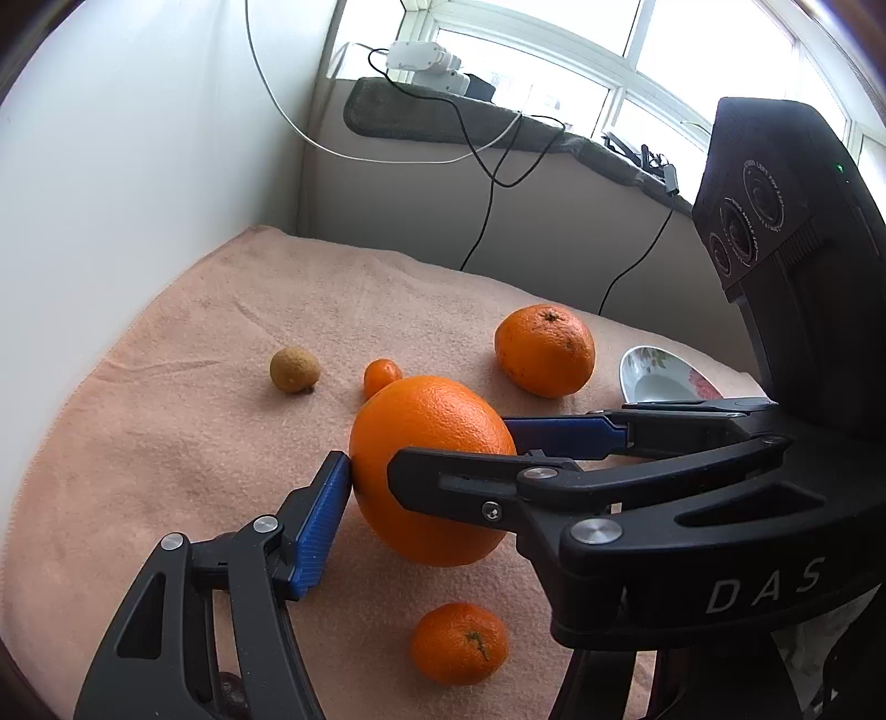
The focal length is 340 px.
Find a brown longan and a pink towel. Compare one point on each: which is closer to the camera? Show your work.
Brown longan: at (294, 370), depth ≈ 17.9 cm
Pink towel: at (166, 421), depth ≈ 14.4 cm
Depths: 14.4 < 17.9
Closer to the camera: pink towel
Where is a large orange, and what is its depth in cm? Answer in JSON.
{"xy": [425, 415], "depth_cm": 11.2}
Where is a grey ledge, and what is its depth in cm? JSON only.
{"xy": [489, 126], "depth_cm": 35.7}
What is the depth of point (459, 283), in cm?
32.9
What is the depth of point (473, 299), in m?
0.312
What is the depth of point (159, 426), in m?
0.141
